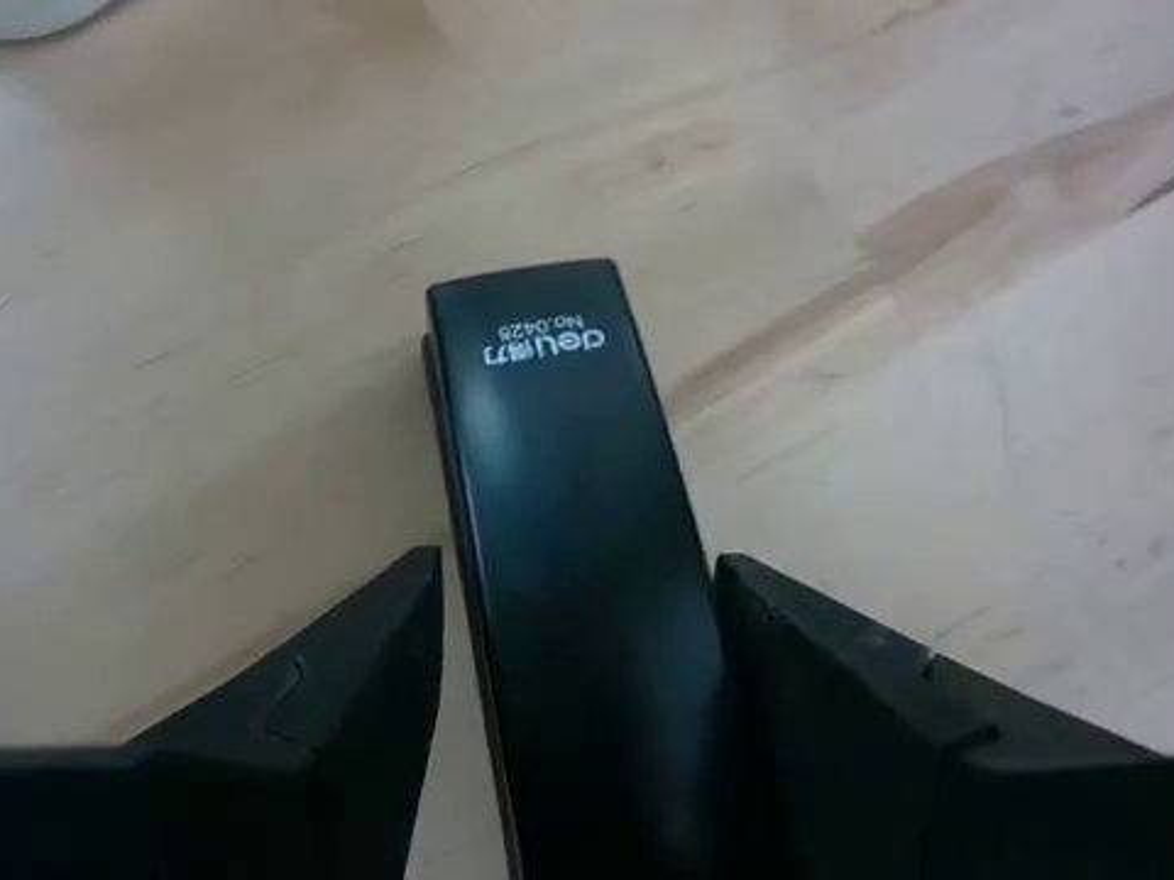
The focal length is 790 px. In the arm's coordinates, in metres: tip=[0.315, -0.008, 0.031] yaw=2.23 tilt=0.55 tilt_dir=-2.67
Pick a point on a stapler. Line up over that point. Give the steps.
Stapler: pixel (561, 490)
Spot straight below the gripper: (581, 585)
Gap right in the image: about -0.004 m
Gap up in the image: about 0.012 m
Image right, in the arm's axes = (cos(yaw), sin(yaw)) = (cos(2.23), sin(2.23)) = (-0.612, 0.790)
Image up, in the arm's axes = (-sin(yaw), cos(yaw)) = (-0.790, -0.612)
Move = gap right * image right + gap up * image up = -0.004 * (-0.612, 0.790) + 0.012 * (-0.790, -0.612) = (-0.007, -0.011) m
Goal = tip + move = (0.315, -0.008) + (-0.007, -0.011) = (0.308, -0.019) m
Distance to move = sqrt((-0.007)^2 + (-0.011)^2) = 0.013 m
Lined up before moving (within 0.02 m)? 0.013 < 0.02, so yes
